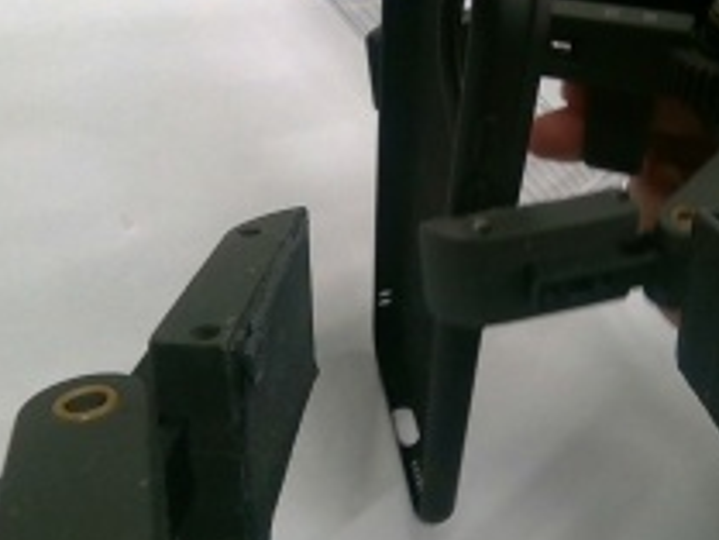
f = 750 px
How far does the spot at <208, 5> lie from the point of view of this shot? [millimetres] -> about 335 millimetres
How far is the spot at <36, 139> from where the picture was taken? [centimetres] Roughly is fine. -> about 26 centimetres
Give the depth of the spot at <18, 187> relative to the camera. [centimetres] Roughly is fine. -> about 24 centimetres
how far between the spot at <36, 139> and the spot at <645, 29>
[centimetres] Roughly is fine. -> about 19 centimetres
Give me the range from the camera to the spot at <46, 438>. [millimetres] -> about 65 millimetres
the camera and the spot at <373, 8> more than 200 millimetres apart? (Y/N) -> Y
